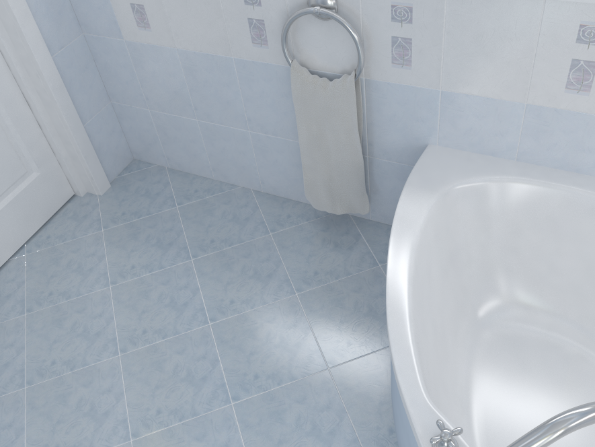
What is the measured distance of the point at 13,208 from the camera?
246 cm

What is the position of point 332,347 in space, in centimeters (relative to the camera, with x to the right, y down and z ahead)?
(12, 42, 203)

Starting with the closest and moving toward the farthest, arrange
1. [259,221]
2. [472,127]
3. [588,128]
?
[588,128]
[472,127]
[259,221]

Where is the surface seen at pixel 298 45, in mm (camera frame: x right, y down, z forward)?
(4, -590, 1971)

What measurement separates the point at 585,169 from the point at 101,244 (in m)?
1.85

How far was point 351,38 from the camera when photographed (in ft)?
6.09

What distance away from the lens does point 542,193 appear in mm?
1840

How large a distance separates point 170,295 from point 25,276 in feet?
2.15

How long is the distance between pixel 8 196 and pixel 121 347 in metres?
0.84

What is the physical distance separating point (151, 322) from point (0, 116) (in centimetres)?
100

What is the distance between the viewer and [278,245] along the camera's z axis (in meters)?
2.38

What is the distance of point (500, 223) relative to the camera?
1.92 m

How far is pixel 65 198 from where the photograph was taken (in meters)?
2.70

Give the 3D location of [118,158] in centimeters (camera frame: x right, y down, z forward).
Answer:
(-84, -31, 279)

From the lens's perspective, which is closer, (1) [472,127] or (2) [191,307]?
(1) [472,127]

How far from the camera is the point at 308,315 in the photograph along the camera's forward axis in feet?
6.99

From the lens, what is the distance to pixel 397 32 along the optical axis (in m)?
1.77

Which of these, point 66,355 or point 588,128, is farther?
point 66,355

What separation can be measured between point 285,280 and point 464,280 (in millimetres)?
660

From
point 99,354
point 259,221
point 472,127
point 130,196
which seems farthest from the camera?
point 130,196

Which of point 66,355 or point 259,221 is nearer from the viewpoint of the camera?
point 66,355

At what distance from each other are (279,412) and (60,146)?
1489 millimetres

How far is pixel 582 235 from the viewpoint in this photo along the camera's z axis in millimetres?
1825
